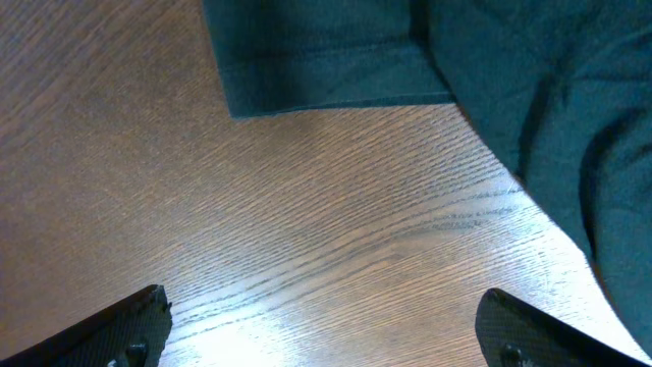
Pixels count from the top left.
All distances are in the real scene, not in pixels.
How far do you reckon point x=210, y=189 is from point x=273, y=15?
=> 99 mm.
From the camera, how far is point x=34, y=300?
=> 251 mm.
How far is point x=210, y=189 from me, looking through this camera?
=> 190 mm.
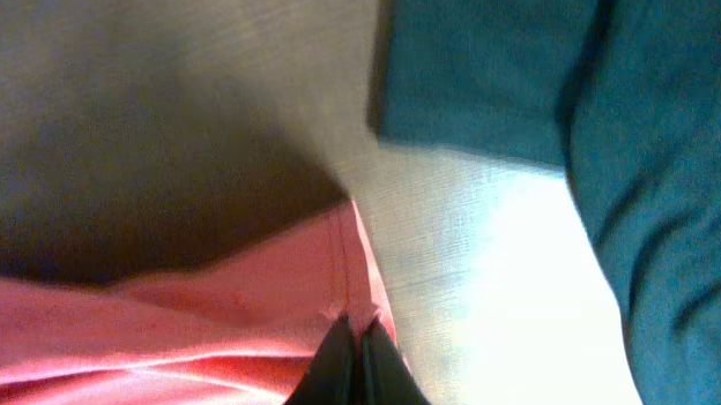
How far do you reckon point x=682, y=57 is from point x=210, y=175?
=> 249 mm.
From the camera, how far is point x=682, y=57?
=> 179 mm.
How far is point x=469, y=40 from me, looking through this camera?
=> 182 mm.
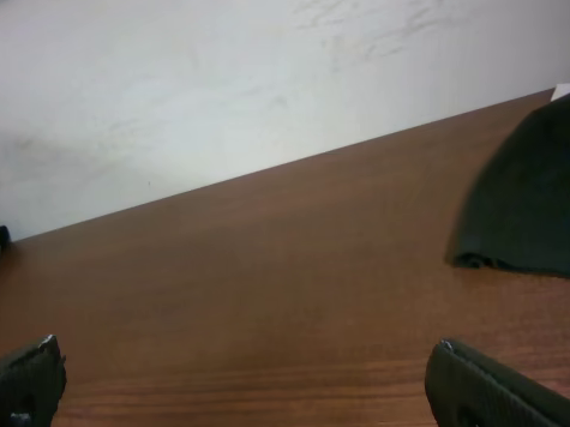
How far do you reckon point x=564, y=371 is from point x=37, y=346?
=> 279 mm.
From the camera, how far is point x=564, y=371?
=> 244 mm.
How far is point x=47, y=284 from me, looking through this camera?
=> 543 mm.
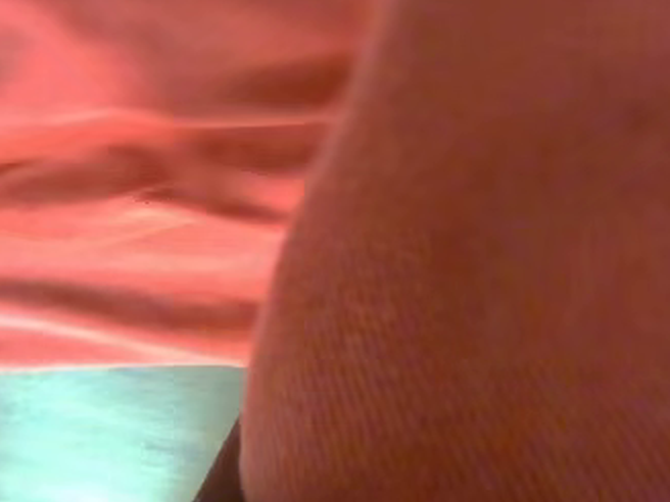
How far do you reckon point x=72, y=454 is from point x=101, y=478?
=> 19 mm.
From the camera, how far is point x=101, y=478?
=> 338 mm.
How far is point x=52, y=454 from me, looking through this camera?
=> 338 mm.
